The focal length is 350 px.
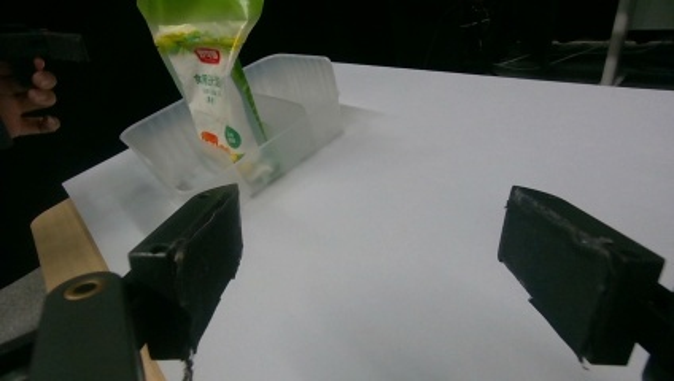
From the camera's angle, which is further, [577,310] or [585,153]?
[585,153]

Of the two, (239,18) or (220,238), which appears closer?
(220,238)

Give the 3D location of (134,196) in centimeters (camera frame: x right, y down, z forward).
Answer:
(-27.2, 0.8, 46.2)

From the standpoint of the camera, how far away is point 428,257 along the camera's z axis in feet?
0.88

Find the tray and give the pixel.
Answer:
(294, 102)

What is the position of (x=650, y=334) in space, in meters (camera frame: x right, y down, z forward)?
(0.055, 0.025, 0.060)

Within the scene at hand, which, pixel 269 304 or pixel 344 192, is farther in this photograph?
pixel 344 192

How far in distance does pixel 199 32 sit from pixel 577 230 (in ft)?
1.23

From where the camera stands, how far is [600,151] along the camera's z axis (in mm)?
311

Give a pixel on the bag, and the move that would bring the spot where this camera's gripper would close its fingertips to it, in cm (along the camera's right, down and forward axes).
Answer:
[209, 64], offset (-14.2, -13.8, 24.7)

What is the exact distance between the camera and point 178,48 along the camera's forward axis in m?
0.38

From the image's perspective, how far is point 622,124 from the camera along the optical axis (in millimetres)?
330

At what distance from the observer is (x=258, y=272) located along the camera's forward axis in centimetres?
30.0

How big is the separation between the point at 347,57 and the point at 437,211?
5.120 feet

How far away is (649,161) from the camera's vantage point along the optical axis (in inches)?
11.30

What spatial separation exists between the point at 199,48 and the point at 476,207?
0.32 m

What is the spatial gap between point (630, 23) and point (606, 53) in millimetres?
466

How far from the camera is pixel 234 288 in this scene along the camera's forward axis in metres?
0.29

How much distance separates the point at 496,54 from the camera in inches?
77.00
